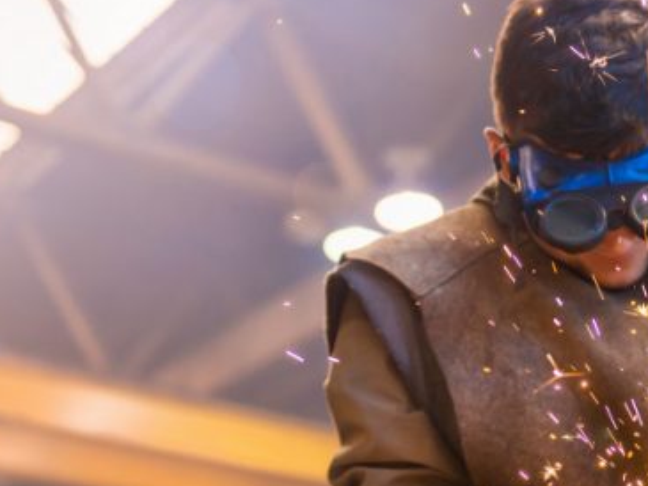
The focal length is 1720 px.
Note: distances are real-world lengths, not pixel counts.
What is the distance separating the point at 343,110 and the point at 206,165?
0.98 m

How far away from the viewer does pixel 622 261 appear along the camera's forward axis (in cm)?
200

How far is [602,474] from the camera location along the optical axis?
1951 millimetres

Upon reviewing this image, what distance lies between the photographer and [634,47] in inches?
78.9

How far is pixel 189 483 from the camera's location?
374 inches

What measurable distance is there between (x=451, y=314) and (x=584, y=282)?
0.17 m

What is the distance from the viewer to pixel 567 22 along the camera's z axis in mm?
2015

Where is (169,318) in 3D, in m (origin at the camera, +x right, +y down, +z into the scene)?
(-1.11, 0.54, 12.43)

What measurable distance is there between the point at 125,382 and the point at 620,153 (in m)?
7.43

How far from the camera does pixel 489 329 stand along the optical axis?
2.05 metres

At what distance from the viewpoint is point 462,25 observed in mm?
9361

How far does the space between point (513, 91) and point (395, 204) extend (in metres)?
6.60

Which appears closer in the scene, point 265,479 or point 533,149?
point 533,149

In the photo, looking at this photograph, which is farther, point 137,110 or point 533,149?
point 137,110

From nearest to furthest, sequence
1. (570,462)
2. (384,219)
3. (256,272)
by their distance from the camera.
(570,462) → (384,219) → (256,272)

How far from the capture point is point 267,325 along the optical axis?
37.9 feet

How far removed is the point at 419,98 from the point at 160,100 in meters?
1.51

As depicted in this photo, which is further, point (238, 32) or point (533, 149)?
point (238, 32)

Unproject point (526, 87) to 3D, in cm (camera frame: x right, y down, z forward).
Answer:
(24, -18, 200)

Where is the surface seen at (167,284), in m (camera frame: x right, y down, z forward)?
(-1.10, 0.30, 12.18)

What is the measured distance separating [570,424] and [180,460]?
7506 millimetres

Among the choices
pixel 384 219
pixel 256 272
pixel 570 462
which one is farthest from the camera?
pixel 256 272

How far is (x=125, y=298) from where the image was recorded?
12372mm
